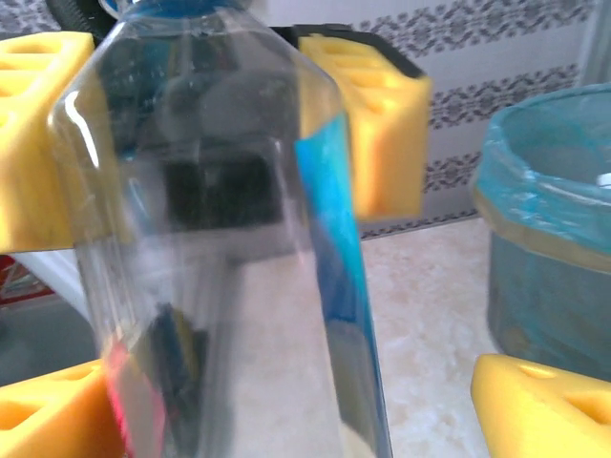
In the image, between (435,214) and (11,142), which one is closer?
(11,142)

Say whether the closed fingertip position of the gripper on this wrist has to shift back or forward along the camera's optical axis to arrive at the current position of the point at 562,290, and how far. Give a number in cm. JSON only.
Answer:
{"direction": "forward", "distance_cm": 25.8}

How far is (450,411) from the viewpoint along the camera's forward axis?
0.446m

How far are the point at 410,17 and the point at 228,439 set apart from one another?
66.0cm

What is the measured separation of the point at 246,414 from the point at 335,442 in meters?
0.019

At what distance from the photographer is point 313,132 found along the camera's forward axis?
6.4cm

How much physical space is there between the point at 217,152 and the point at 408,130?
3.7cm

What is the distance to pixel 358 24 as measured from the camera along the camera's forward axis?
0.578m

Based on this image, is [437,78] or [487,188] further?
[437,78]

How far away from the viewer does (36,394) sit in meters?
0.071

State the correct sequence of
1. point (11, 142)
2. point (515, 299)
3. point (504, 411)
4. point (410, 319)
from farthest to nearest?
point (410, 319) > point (515, 299) > point (504, 411) > point (11, 142)

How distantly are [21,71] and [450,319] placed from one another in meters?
0.571

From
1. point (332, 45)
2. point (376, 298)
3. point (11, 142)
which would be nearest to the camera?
point (11, 142)

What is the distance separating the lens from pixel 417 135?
0.243ft

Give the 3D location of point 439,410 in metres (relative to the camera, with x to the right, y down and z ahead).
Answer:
(0.161, 0.214, 0.449)

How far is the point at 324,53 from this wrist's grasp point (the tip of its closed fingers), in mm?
81

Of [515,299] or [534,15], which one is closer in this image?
[515,299]

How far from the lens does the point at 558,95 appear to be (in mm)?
434

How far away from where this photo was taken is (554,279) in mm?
352

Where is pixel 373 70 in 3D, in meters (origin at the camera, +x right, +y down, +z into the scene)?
(0.016, -0.038, 0.087)

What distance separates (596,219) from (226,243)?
31.8 centimetres

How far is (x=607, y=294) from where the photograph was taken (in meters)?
0.322

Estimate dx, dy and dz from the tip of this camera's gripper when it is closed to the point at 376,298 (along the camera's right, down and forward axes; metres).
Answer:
(0.115, 0.071, 0.518)

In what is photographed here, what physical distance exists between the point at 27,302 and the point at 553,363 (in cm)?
88.1

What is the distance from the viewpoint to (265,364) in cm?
6.5

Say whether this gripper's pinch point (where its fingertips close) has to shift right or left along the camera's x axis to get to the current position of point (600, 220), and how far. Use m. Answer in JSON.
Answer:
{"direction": "right", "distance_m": 0.220}

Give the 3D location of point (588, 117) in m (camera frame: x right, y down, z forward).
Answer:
(0.338, -0.138, 0.443)
